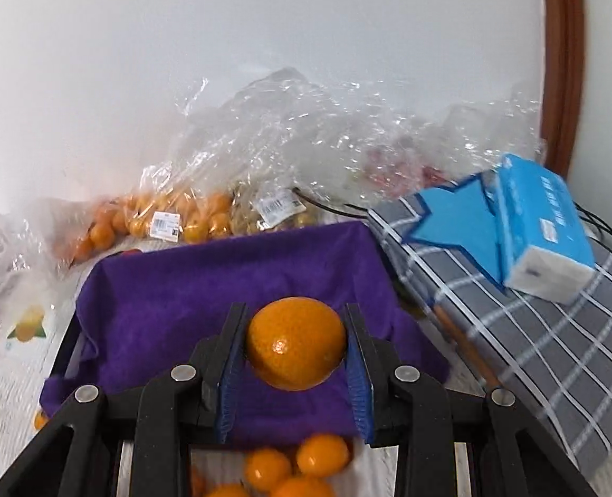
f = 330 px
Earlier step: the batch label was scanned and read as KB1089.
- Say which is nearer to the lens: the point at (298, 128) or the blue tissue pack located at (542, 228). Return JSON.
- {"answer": "blue tissue pack located at (542, 228)"}
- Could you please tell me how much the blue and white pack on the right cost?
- I'm afraid I can't tell its price from the photo.
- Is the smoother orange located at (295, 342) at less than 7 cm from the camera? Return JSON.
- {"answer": false}
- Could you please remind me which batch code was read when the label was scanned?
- The batch code that was read was KB1089.
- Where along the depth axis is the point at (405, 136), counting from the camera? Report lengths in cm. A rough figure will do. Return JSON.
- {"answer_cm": 41}
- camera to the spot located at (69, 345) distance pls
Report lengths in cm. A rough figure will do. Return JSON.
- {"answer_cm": 26}
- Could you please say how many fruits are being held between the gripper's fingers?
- There is one fruit held between the gripper's fingers.
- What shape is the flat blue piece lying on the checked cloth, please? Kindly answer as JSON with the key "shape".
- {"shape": "star"}
